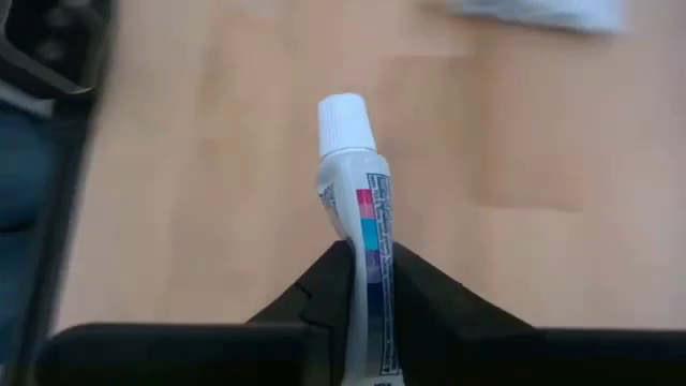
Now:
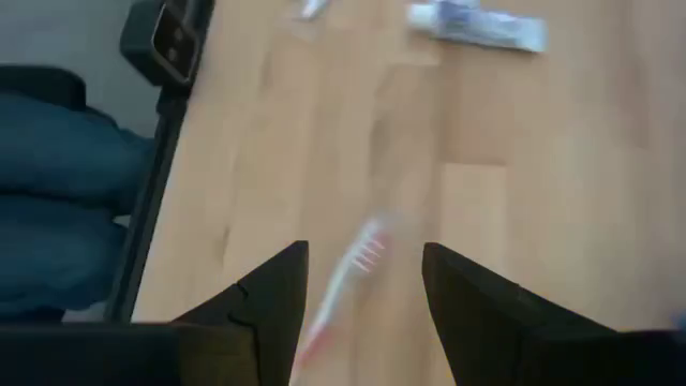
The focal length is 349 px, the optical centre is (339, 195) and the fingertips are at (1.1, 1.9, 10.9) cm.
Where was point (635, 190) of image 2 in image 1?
out of view
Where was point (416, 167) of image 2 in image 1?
[442, 212]
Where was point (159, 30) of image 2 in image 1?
[12, 17]
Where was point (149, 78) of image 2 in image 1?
[25, 89]
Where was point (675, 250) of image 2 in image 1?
out of view
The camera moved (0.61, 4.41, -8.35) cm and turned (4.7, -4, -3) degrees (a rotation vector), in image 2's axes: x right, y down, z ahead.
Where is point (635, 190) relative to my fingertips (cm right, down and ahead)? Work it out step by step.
In image 1: out of view, so can't triangulate
Depth by eye ≈ 22.0 cm
Right of the camera ≈ 18.9 cm
Down from the camera ≈ -0.3 cm
From the fingertips = (right, down, depth) − fingertips = (18.9, -0.3, 22.0) − (1.1, 1.9, 10.9) = (17.8, -2.2, 11.1) cm
Between the fingers? no
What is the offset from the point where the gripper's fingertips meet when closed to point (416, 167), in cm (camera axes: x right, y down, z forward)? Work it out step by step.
In image 1: (442, 212)
Lens distortion: small
With the camera's turn undone = (442, 212) rotated by (-4.7, 4, 3) degrees = (468, 248)
Disparity in y = 248 − 167 = 81 px
Pixels from centre = 248 − 195 = 53 px
Depth = (focal length × move down − pixels from centre × move ahead) / disparity = (349 × 4.41 − 53 × (-8.35)) / 81 = (1539.09 − (-442.55)) / 81 = 1981.64 / 81 = 24.5 cm
Right of the camera = (x − centre x) × depth / focal length = (416 − 339) × 24.5 / 349 = 5.4 cm
Down from the camera = (y − centre y) × depth / focal length = (167 − 195) × 24.5 / 349 = -2.0 cm
From the fingertips = (right, down, depth) − fingertips = (5.4, -2.0, 24.5) − (1.1, 1.9, 10.9) = (4.3, -3.9, 13.6) cm
Between the fingers? no
